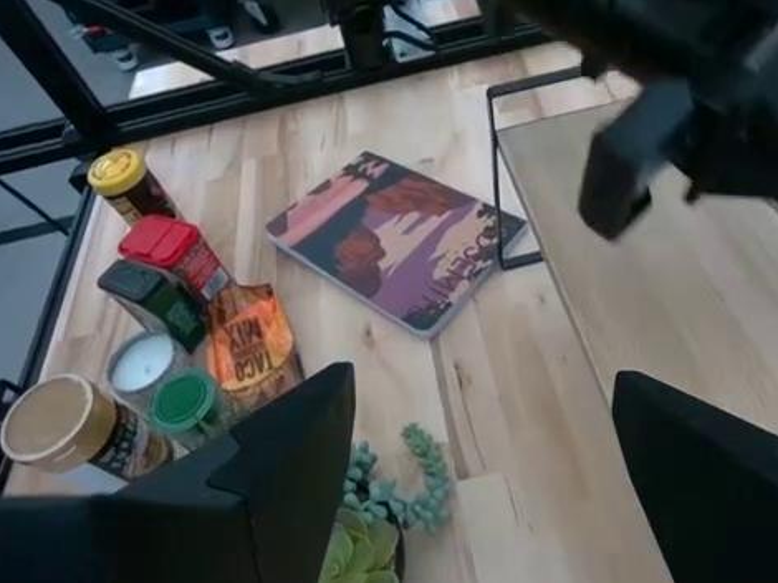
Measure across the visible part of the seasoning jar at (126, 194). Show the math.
Actual size: about 4.3 cm
Endpoints: (111, 205), (153, 178)
Size in the image = sqrt((153 - 111)^2 + (205 - 178)^2) = 50 px
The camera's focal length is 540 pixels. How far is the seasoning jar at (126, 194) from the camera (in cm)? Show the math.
Depth = focal length * actual size / size in the image = 540 * 4.3 / 50 = 46.4 cm
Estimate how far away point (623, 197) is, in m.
0.18
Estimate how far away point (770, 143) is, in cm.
18.3
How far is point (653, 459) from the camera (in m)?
0.09
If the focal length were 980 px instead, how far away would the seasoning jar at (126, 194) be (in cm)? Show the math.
Depth = focal length * actual size / size in the image = 980 * 4.3 / 50 = 84.3 cm
